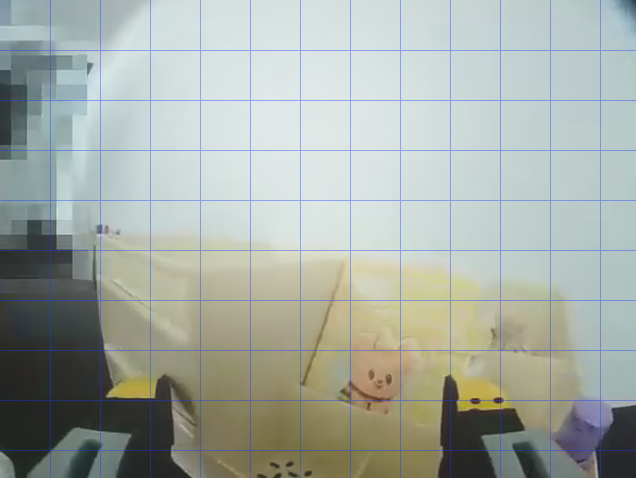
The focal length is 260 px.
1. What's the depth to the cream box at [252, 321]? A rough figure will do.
Approx. 12 cm
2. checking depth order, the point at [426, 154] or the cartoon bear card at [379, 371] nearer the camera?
The cartoon bear card at [379, 371]
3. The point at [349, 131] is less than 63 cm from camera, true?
Yes
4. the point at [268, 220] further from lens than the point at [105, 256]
Yes
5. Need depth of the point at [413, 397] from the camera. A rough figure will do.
Approx. 14 cm
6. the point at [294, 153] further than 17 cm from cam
Yes
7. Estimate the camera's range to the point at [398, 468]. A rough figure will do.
Approx. 10 cm
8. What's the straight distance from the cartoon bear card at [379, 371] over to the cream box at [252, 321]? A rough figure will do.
Approx. 10 cm
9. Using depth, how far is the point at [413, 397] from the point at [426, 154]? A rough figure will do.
Approx. 22 cm
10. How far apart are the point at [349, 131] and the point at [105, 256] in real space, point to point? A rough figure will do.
Approx. 26 cm
